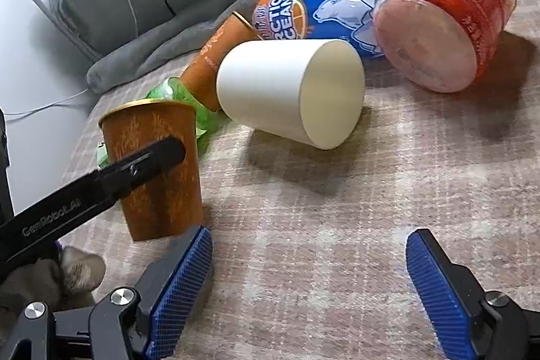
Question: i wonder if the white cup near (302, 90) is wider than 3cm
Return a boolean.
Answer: True

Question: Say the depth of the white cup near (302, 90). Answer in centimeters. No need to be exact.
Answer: 19cm

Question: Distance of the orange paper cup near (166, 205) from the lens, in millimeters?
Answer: 184mm

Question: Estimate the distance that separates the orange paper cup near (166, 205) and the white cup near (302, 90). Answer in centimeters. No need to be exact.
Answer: 11cm

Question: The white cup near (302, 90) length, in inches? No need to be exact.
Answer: 4in

